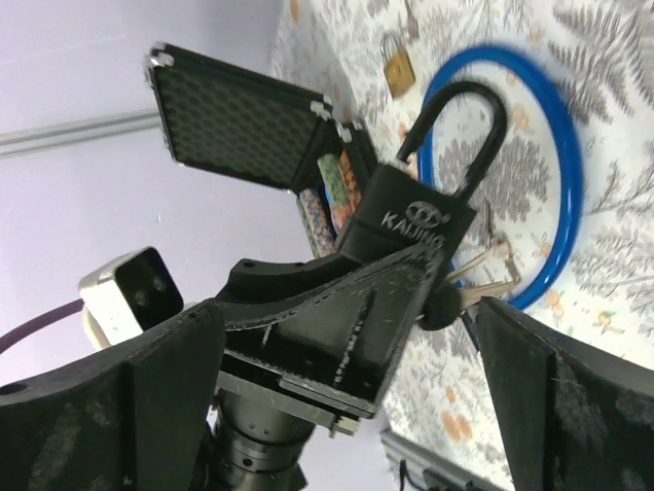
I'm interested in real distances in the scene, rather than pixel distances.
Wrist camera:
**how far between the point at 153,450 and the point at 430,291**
~0.147 m

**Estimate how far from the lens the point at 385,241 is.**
Around 0.206 m.

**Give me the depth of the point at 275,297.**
0.257 m, roughly.

